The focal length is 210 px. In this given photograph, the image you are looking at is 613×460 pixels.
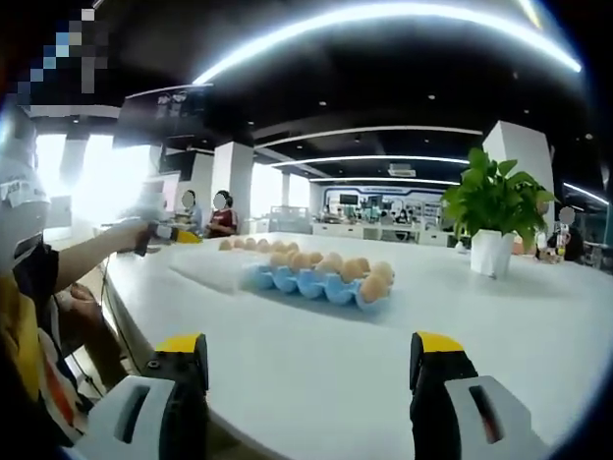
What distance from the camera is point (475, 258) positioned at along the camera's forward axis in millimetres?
455

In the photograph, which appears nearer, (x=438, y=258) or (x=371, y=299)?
(x=371, y=299)

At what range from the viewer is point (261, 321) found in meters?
0.24

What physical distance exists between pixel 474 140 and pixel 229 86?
14.896 feet

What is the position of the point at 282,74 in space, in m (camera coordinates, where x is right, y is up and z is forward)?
(-0.330, 2.065, 2.157)

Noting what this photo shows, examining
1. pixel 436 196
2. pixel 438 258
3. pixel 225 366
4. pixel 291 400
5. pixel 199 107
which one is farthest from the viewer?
pixel 436 196

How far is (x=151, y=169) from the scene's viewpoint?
126.05 inches

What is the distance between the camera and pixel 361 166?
5.41 meters

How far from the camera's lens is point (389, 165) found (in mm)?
5212

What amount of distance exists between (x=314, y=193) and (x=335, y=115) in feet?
9.26

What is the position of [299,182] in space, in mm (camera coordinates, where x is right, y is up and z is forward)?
(-207, 1329, 5666)

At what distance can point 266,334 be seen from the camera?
0.693ft

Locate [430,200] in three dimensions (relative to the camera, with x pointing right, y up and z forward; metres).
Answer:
(3.529, 0.889, 5.102)

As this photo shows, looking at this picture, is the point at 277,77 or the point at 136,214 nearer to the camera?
the point at 136,214

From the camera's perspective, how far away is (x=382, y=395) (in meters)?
0.12

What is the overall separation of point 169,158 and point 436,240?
3275mm

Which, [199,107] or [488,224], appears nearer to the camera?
[488,224]

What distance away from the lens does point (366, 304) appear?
0.854 feet

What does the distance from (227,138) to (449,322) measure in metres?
4.76

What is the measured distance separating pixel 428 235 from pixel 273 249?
2.55m

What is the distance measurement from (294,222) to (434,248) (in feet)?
5.98

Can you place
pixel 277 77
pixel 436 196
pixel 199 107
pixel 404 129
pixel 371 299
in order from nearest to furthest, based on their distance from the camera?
pixel 371 299 → pixel 199 107 → pixel 277 77 → pixel 404 129 → pixel 436 196

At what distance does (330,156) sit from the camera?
201.00 inches
